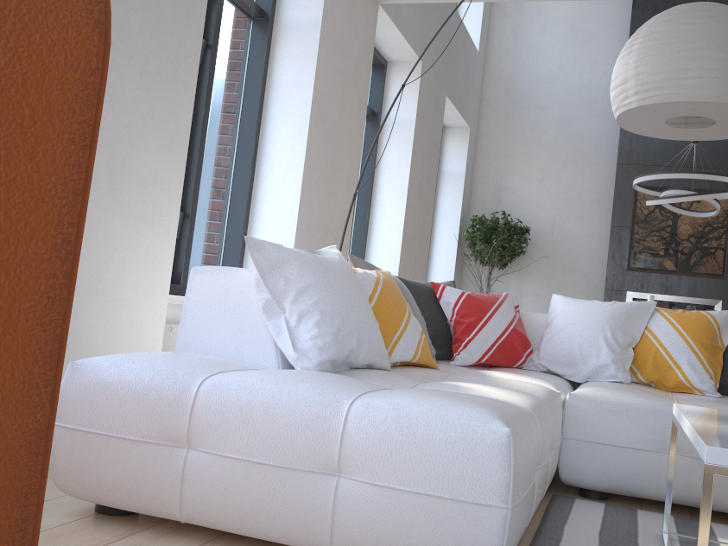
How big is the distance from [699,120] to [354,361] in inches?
69.2

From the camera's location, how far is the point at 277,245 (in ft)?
8.15

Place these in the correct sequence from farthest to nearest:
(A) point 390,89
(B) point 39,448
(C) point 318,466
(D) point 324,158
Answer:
1. (A) point 390,89
2. (D) point 324,158
3. (C) point 318,466
4. (B) point 39,448

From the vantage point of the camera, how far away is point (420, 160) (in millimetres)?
7380

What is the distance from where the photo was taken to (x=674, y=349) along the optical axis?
3410mm

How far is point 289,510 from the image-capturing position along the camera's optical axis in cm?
185

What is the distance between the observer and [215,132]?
4735mm

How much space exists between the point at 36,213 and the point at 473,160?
375 inches

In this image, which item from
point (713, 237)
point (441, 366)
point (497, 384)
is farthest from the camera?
point (713, 237)

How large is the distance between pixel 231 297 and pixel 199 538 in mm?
812

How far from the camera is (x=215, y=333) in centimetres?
254

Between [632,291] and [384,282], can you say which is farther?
[632,291]

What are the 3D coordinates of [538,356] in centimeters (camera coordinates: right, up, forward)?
(84, -40, 367)

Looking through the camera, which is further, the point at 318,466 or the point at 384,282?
the point at 384,282

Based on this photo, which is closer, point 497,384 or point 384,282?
point 497,384

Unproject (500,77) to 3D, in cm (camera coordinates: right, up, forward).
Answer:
(174, 249, 968)

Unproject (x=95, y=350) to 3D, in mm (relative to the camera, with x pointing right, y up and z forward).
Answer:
(-1091, -314, 3157)

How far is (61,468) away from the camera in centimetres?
207

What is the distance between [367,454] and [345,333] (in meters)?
0.69

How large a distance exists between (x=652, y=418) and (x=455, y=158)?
6751mm

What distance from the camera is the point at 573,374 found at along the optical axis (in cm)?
357

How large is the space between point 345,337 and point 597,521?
1072mm

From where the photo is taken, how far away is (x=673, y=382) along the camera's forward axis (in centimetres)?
338
